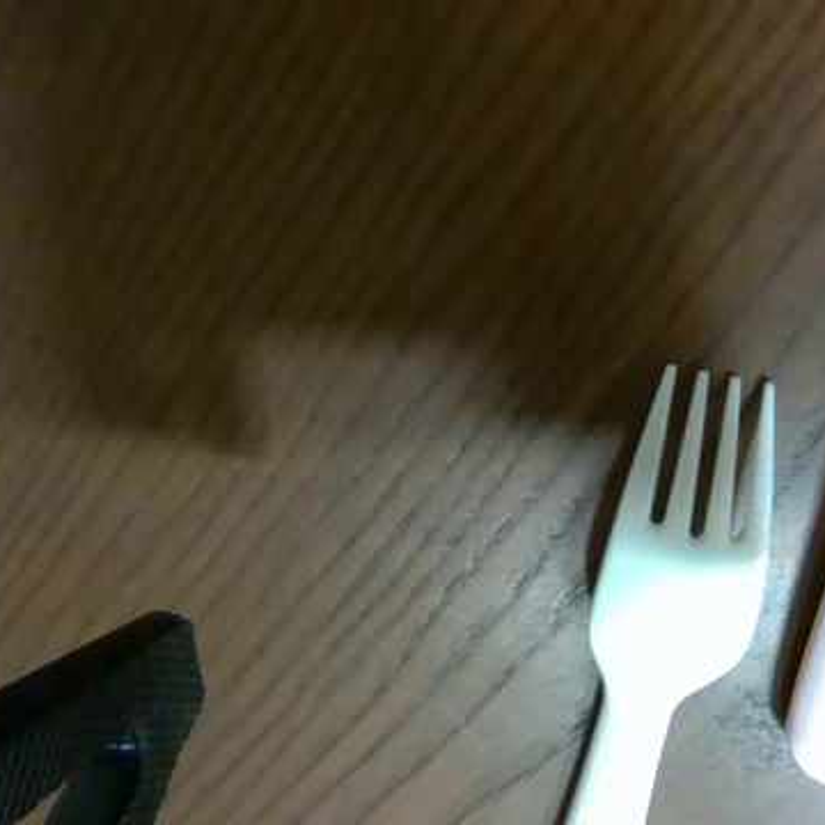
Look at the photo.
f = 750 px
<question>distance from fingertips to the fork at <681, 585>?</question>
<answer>Roughly 3.4 cm.</answer>
